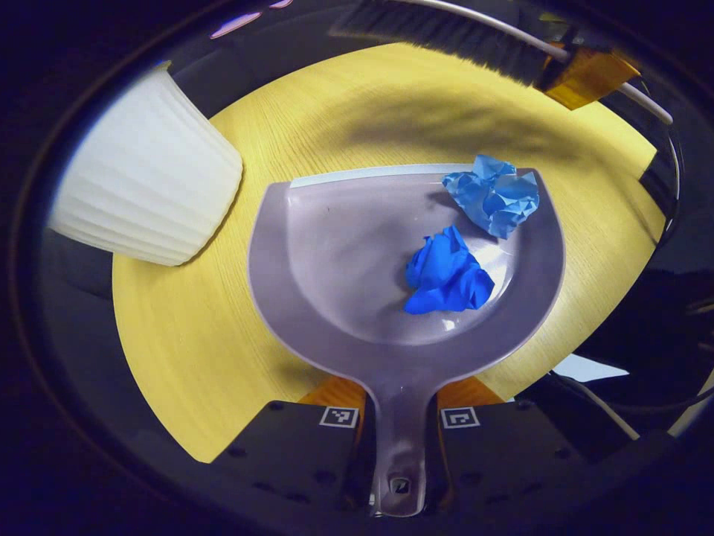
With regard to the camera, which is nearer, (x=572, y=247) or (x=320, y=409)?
(x=320, y=409)

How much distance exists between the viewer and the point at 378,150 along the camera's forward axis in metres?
0.176

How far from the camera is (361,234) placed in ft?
0.492

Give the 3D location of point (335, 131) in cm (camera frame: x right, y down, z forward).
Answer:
(-2.6, -14.6, 19.2)

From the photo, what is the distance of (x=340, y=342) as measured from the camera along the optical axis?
5.05 inches

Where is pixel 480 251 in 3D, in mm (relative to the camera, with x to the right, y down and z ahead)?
(74, -12, 130)

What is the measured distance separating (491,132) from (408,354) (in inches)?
8.70

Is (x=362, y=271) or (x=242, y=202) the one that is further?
(x=242, y=202)

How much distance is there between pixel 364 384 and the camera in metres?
0.099

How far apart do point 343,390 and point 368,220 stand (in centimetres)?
11.2

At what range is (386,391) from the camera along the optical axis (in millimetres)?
98

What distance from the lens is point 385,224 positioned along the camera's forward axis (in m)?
0.147

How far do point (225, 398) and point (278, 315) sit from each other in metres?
0.147

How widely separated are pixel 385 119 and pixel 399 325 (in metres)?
0.203

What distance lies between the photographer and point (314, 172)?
18.5 centimetres

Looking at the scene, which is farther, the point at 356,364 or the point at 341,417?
the point at 356,364

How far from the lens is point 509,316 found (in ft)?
0.353

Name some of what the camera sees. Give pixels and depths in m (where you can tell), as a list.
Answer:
- dustpan (341, 252): 0.151 m
- white ribbed bin (147, 183)
